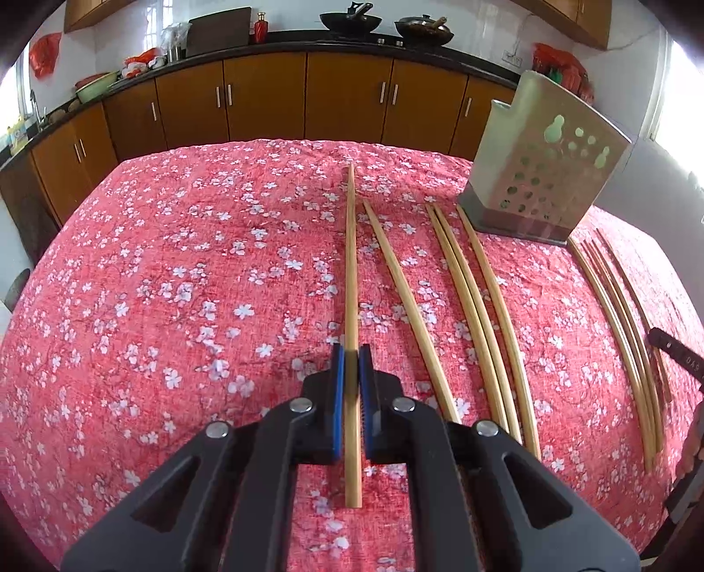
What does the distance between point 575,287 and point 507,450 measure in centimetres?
21.6

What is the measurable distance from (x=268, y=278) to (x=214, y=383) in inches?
2.78

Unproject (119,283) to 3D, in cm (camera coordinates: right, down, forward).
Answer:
(-16.6, -0.3, 14.1)

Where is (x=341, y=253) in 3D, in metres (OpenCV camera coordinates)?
(-0.006, -0.022, 0.177)

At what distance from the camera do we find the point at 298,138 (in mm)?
1167

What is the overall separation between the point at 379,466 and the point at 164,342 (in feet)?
0.419

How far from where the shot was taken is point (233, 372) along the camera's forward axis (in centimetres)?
11.9

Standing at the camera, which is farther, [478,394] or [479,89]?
[479,89]

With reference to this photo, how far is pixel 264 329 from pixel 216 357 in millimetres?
30

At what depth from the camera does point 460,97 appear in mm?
1007

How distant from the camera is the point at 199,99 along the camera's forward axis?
0.899 metres

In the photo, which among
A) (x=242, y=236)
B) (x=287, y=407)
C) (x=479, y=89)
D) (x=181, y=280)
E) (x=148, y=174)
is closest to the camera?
(x=287, y=407)

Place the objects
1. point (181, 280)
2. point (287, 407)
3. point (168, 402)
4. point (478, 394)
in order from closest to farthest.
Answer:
point (287, 407), point (168, 402), point (478, 394), point (181, 280)

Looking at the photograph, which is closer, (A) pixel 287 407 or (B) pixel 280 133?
(A) pixel 287 407

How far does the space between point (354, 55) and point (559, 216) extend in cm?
116.4

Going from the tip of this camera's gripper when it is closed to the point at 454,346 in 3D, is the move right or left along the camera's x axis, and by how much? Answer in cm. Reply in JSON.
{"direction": "right", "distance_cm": 5.8}

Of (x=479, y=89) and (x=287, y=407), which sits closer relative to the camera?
(x=287, y=407)

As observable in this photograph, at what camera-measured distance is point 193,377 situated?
0.114 metres

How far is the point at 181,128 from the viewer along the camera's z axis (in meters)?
0.991

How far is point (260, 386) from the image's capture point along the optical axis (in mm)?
117

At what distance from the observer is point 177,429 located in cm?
9.6

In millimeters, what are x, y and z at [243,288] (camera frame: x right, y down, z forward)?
(-64, 1, 151)

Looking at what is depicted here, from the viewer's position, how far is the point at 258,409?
11.0 cm

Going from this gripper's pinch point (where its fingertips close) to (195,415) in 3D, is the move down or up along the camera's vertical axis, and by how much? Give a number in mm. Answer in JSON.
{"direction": "down", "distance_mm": 26}

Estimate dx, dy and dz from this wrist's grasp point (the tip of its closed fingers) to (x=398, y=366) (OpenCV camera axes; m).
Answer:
(0.024, 0.005, 0.001)

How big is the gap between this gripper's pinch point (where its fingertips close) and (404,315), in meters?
0.042

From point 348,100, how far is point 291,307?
1241 millimetres
